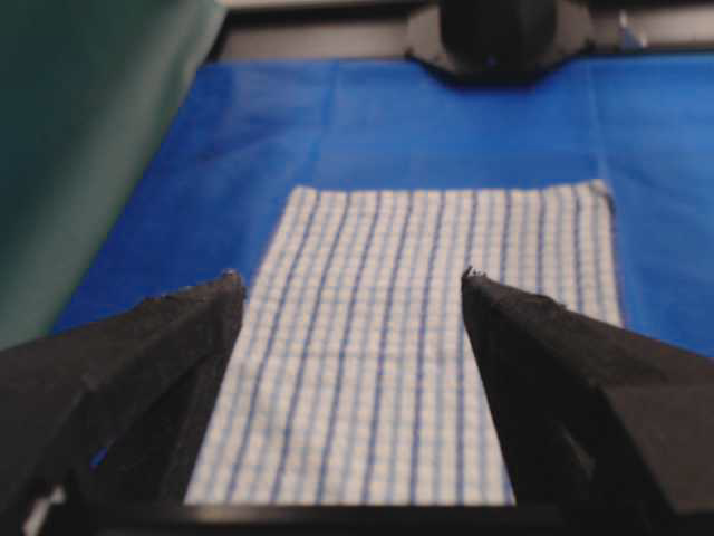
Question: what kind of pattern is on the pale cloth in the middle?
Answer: blue stripes with fainter cross lines

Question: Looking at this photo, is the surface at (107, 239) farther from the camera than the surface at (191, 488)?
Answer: yes

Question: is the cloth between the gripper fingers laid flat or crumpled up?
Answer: it's laid out flat.

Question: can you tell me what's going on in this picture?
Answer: a cloth is lying on a bright blue covering, seen between the two dark fingers of a gripper. there's something greenish along the left side and a dark object on a greyish base at the top.

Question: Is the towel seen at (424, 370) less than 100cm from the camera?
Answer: yes

